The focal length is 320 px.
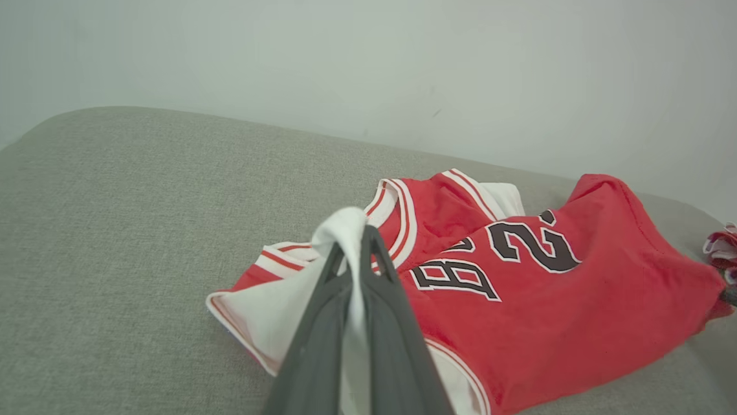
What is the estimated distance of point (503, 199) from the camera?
12.26 inches

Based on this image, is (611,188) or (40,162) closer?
(40,162)

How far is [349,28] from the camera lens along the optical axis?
45.7 centimetres

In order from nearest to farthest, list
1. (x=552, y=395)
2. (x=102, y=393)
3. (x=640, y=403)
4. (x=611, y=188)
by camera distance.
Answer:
(x=102, y=393) < (x=552, y=395) < (x=640, y=403) < (x=611, y=188)

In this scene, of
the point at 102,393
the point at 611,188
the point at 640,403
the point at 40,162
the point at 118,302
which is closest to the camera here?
the point at 102,393

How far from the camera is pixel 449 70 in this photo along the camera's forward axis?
0.520 metres

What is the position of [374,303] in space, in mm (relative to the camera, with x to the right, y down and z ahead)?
(1, 22, 73)

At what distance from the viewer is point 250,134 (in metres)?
0.341

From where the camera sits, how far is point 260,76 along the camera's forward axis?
1.579 feet

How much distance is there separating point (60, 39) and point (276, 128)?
1.204ft

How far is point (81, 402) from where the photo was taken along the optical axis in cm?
13.5

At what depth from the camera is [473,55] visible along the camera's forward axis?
20.04 inches

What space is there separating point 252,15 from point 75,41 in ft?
0.859

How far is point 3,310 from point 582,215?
0.422 m

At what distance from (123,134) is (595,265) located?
0.424 m

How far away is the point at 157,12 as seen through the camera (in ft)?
1.337

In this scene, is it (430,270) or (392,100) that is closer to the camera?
(430,270)

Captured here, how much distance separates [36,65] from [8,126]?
143mm

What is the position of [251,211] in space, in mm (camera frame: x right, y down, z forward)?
(-92, 3, 243)

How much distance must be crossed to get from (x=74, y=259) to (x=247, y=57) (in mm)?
382

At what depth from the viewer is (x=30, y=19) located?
38.4cm

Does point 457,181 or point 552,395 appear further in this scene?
point 457,181

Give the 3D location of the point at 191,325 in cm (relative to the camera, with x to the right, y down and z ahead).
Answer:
(-9.9, 6.6, 17.1)
